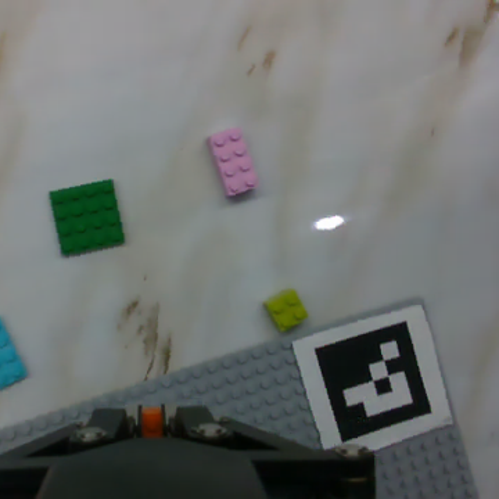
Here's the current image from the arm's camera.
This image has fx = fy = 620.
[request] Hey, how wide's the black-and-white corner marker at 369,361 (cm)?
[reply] ~7.0 centimeters
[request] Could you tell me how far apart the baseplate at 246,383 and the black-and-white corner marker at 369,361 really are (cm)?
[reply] ~6.5 centimeters
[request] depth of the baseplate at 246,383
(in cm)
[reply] ~31.9 centimeters
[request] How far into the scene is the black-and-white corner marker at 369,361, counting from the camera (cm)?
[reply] ~32.4 centimeters
